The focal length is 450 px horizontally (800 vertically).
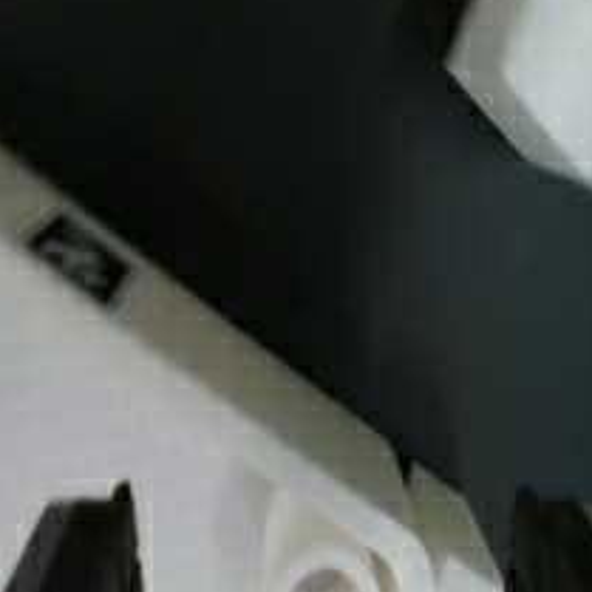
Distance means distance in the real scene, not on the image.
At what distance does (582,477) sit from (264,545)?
111 millimetres

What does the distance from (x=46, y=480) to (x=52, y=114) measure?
2.46 inches

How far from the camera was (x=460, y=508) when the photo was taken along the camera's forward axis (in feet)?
0.484

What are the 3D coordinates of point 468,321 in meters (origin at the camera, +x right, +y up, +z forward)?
(0.055, -0.005, 0.144)

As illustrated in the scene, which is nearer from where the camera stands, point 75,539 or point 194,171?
point 75,539

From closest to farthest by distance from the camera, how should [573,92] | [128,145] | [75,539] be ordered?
[75,539], [573,92], [128,145]

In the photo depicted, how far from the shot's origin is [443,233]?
0.138 metres

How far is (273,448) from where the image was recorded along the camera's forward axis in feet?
0.355

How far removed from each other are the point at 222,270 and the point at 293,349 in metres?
0.026

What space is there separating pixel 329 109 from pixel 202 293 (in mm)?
48

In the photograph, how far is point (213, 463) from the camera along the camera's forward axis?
0.463 feet

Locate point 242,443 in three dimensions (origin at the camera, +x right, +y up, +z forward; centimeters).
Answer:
(-1.3, -2.0, 10.7)

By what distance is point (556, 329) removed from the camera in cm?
14.7

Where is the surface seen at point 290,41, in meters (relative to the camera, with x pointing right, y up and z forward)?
(-0.002, 0.040, 0.125)

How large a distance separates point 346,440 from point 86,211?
0.083 m

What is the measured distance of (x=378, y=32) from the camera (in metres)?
0.127

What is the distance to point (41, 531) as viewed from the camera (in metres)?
0.073

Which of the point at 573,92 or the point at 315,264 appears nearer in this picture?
the point at 573,92

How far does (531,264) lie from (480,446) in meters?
0.037

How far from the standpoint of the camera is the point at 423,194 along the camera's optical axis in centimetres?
13.6

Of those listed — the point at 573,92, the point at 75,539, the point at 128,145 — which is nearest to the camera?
the point at 75,539

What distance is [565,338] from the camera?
0.148m
